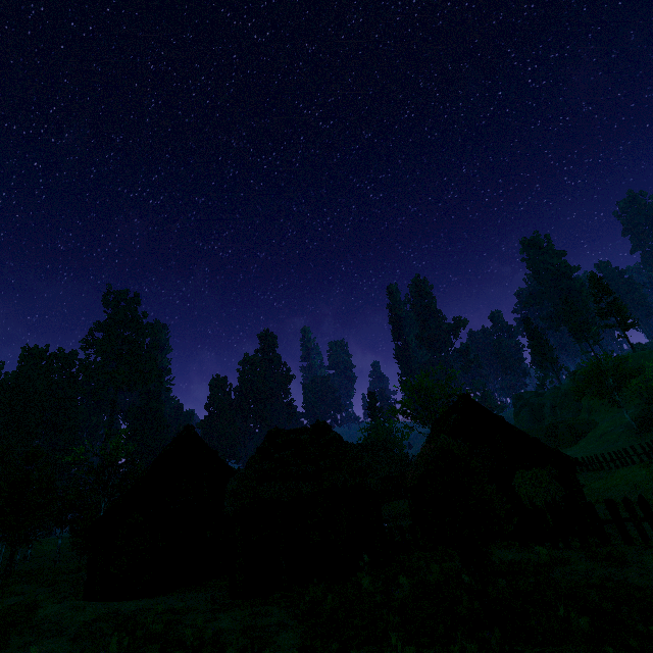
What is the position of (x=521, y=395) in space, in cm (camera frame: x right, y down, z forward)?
(4432, 1562, 7406)

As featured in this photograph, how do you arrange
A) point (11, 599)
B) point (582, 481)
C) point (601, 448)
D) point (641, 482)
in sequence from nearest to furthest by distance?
point (11, 599)
point (641, 482)
point (582, 481)
point (601, 448)

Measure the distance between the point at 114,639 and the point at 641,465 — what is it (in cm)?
3333

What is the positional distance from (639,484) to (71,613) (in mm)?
32731

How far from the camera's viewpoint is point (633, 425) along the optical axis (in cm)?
3869

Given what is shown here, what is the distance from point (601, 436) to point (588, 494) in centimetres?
2681

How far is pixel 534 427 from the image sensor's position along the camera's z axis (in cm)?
5950

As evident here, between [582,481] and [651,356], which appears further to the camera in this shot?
[651,356]

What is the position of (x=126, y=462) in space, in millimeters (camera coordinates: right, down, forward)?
(-26021, 17678, 42375)

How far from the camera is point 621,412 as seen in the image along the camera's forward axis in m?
49.6

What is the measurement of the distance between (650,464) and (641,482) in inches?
74.2

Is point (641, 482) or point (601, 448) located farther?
point (601, 448)

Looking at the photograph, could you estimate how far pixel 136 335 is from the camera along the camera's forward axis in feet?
260

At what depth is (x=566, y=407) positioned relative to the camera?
61.0m

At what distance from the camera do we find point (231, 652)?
7.11 metres

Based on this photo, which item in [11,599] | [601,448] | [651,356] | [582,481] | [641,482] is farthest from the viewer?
[651,356]

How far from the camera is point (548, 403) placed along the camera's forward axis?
212ft

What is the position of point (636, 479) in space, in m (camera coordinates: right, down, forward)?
(22.45, 11.06, 23.67)

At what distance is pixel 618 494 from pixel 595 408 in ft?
132

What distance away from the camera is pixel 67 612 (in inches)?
434

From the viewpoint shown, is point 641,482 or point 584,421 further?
point 584,421

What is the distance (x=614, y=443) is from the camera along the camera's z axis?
40250 millimetres

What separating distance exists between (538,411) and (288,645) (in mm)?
75105
